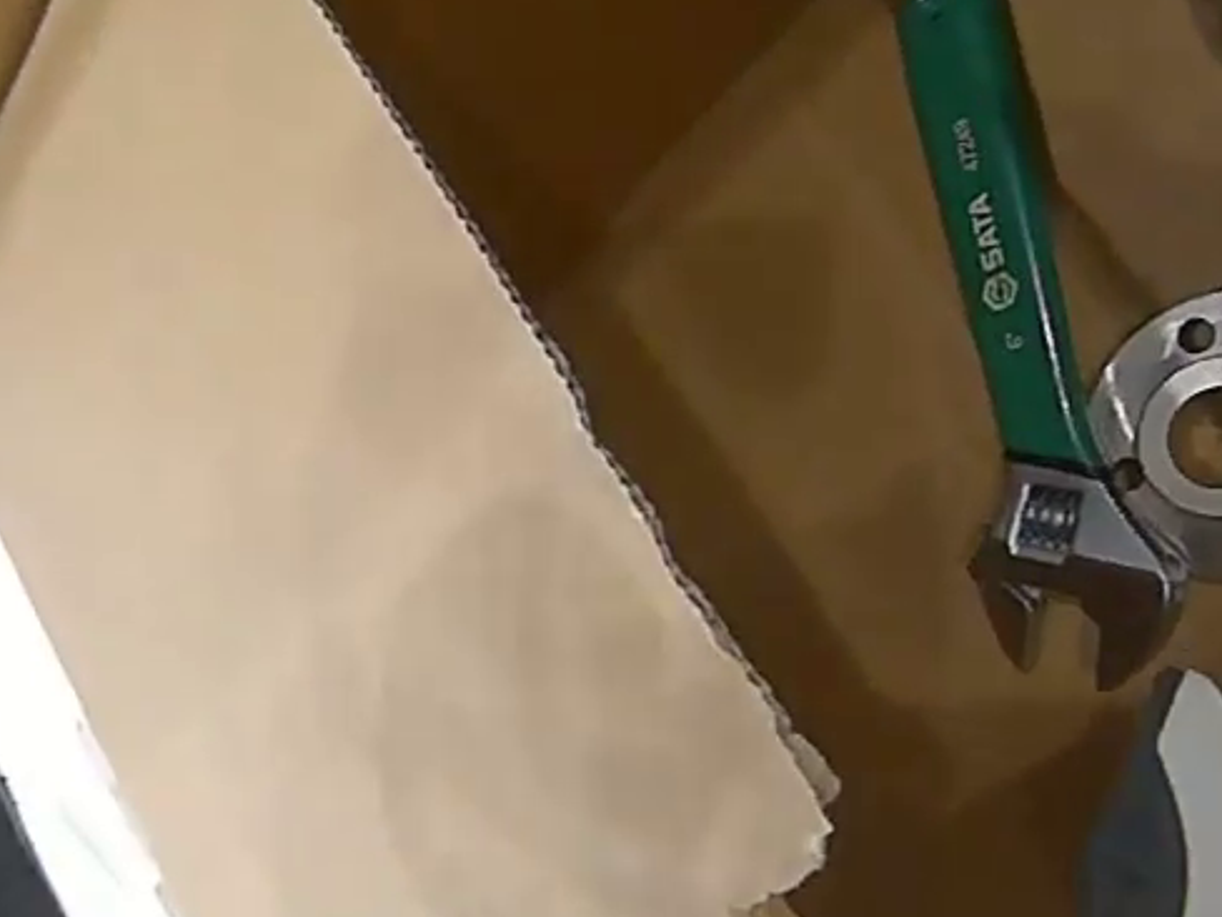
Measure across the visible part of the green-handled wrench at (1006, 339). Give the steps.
True span ≈ 15.4 cm
Opposite edges: (902, 3), (1113, 685)
Span in the image = √((1113 - 902)² + (685 - 3)²) = 714 px
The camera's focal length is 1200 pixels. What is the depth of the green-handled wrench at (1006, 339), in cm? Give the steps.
Depth = focal length · true span / span in the image = 1200 · 15.4 / 714 = 25.9 cm
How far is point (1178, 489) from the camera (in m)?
0.235
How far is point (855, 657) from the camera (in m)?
0.290
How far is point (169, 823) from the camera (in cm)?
19.1
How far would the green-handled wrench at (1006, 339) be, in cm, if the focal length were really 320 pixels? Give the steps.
Depth = focal length · true span / span in the image = 320 · 15.4 / 714 = 6.9 cm
